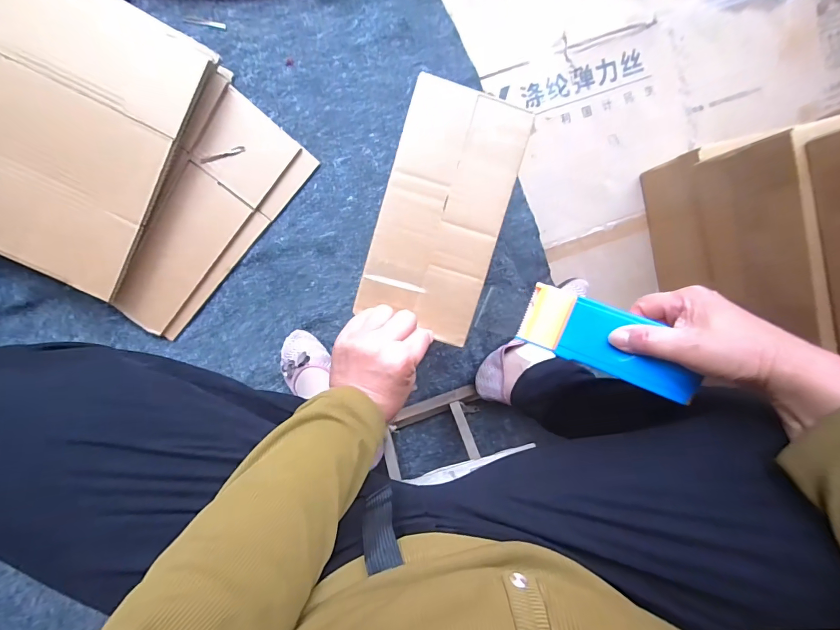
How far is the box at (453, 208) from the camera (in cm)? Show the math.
Endpoints: (491, 96), (421, 325)
Real size ≈ 25.6 cm
Apparent size = √((491 − 421)² + (325 − 96)²) = 239 px
Focal length ≈ 380 px
Depth = focal length × real size / apparent size = 380 × 25.6 / 239 = 40.7 cm
